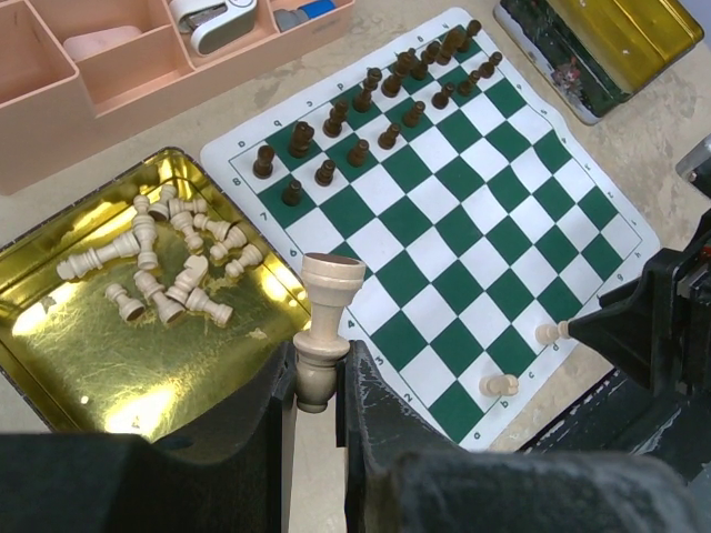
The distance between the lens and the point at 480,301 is 41.9cm.
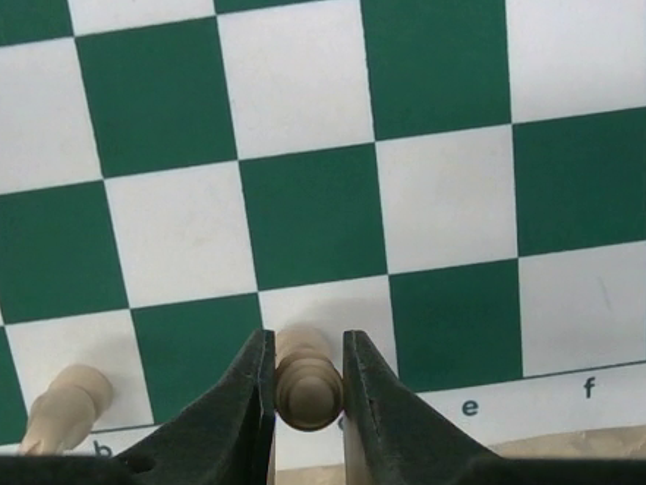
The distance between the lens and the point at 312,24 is 16.6cm.
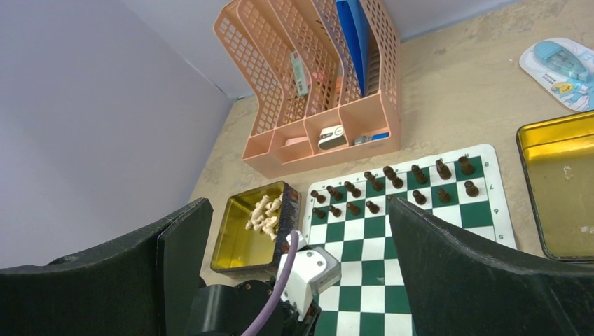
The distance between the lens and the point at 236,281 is 62.1cm.
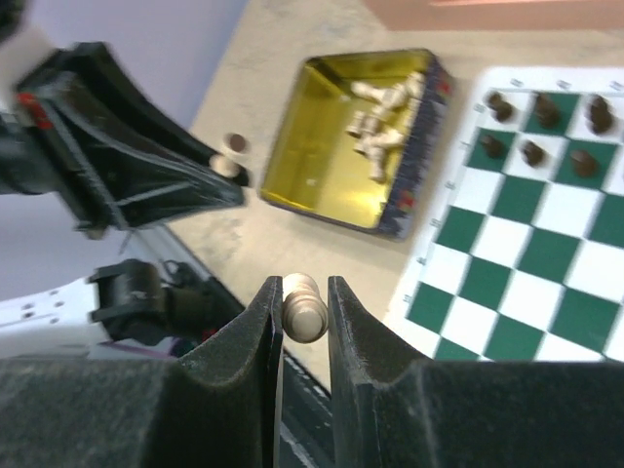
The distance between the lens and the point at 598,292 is 29.3cm.
